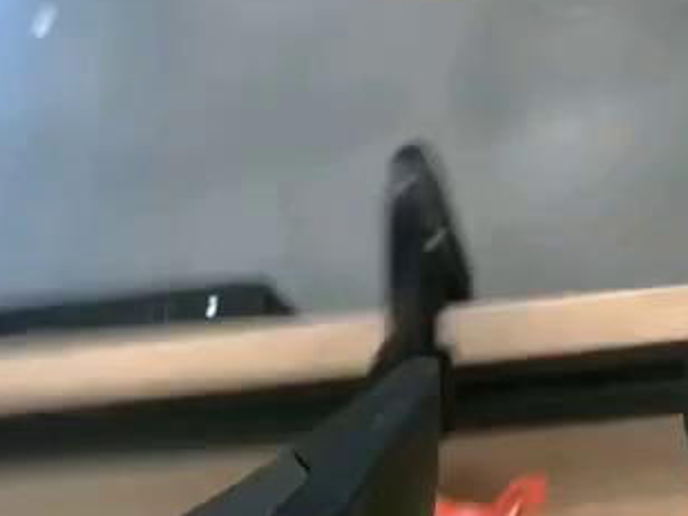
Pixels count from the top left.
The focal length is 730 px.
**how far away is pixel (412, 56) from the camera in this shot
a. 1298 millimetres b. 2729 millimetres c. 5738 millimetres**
a. 1298 millimetres

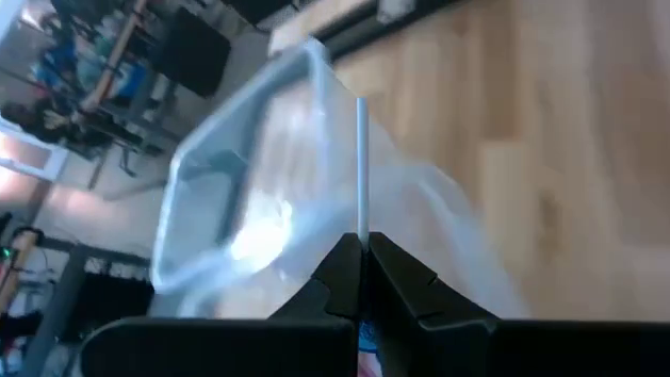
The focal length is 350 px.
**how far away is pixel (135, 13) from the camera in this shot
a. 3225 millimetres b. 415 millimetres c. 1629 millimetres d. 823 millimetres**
a. 3225 millimetres

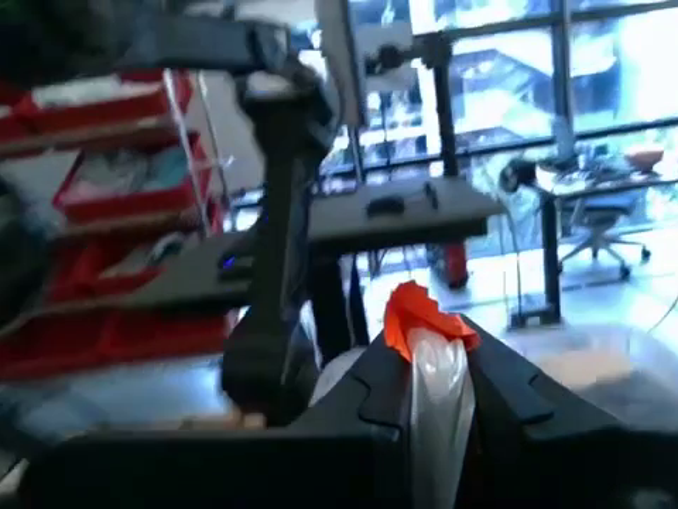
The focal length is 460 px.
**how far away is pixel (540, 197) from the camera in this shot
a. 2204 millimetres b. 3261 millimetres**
a. 2204 millimetres

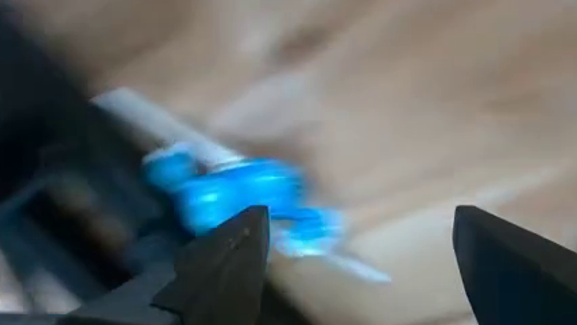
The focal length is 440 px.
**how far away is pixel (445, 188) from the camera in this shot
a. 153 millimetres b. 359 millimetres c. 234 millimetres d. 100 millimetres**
a. 153 millimetres

